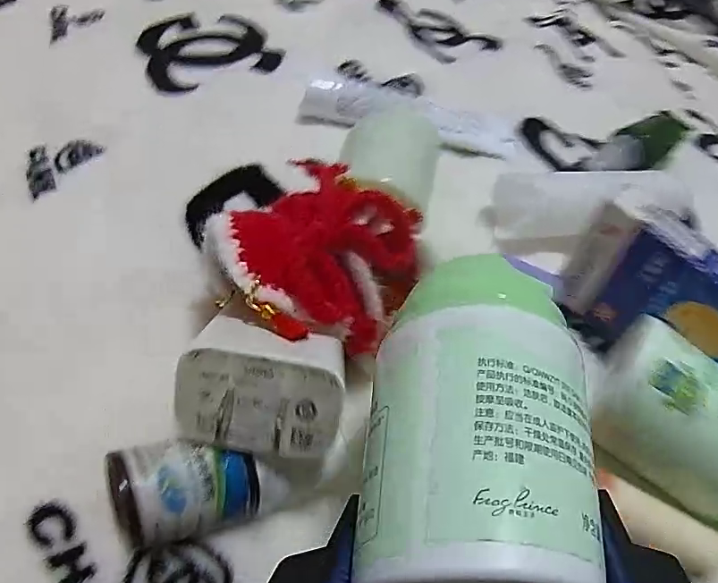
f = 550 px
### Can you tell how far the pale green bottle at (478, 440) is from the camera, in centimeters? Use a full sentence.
Measured from the camera, the pale green bottle at (478, 440) is 8.9 cm away.

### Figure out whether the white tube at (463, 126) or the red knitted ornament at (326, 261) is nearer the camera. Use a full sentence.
When the red knitted ornament at (326, 261) and the white tube at (463, 126) are compared by distance to the camera, the closer is the red knitted ornament.

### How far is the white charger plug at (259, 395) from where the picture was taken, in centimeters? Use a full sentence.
From the viewpoint of this photo, the white charger plug at (259, 395) is 12.4 cm away.

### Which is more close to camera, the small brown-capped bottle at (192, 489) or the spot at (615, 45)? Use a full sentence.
Of the small brown-capped bottle at (192, 489) and the spot at (615, 45), the shallower in depth is the small brown-capped bottle at (192, 489).

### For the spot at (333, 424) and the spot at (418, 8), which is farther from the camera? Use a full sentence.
Between the spot at (418, 8) and the spot at (333, 424), the one that lies farther from the camera is the spot at (418, 8).

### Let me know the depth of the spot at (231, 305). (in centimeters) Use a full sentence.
The spot at (231, 305) lies at roughly 14.7 cm from the camera.

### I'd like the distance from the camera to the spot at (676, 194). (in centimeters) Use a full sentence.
The spot at (676, 194) lies at roughly 25.3 cm from the camera.

